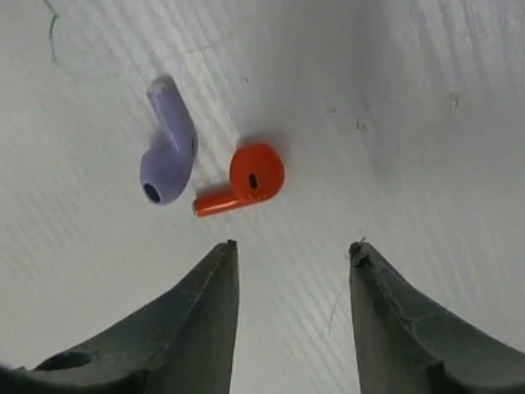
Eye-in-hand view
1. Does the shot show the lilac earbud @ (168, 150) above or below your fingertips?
Above.
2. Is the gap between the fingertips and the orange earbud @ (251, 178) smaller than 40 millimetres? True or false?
True.
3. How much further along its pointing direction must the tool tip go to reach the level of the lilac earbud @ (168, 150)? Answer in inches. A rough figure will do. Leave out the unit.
1
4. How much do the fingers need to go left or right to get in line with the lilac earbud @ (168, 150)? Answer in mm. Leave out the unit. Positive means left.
35
